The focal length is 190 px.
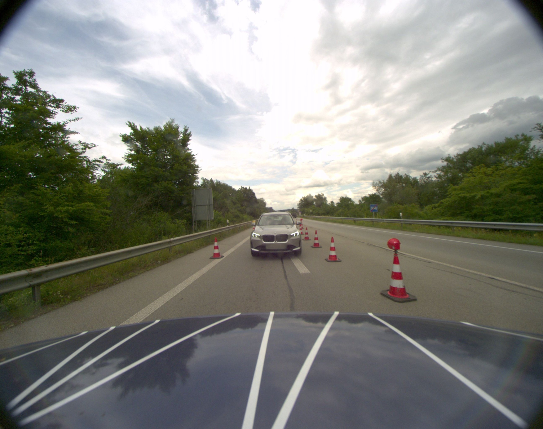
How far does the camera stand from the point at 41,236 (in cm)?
546

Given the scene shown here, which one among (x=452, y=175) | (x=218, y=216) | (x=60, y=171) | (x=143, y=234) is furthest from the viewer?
(x=452, y=175)

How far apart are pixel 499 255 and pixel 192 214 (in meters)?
17.5

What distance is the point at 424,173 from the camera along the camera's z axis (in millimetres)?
61496

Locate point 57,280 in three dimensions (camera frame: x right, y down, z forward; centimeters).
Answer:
(-414, 122, 367)

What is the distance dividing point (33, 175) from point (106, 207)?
7.27ft

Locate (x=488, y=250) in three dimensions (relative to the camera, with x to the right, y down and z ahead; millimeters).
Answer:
(8246, 1269, 7282)

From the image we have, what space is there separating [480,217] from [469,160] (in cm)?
6291

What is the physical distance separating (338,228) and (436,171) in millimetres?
66758

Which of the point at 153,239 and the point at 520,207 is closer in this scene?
the point at 153,239

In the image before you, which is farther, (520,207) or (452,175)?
(452,175)

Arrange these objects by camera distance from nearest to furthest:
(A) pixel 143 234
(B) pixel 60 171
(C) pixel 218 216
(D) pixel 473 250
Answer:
(B) pixel 60 171 < (D) pixel 473 250 < (A) pixel 143 234 < (C) pixel 218 216

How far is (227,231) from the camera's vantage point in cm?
1439

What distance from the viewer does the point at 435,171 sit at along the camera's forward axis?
207 feet

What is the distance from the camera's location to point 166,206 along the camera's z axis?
15.3 m

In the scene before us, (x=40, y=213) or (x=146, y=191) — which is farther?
(x=146, y=191)

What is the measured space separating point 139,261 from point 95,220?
6.95ft

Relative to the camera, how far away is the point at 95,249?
695cm

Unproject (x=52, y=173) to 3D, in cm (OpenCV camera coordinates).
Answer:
(-711, -139, 615)

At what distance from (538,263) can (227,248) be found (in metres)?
10.6

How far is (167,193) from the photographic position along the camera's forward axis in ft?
44.4

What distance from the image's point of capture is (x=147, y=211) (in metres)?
15.0

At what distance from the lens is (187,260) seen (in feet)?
24.0
